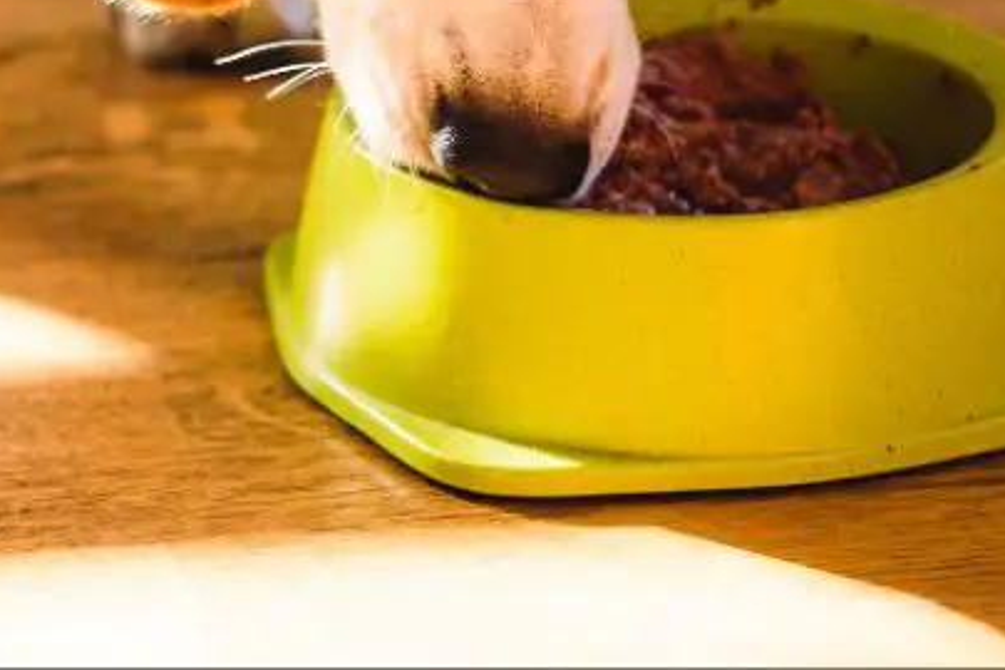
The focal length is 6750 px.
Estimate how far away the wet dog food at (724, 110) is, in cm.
160.1
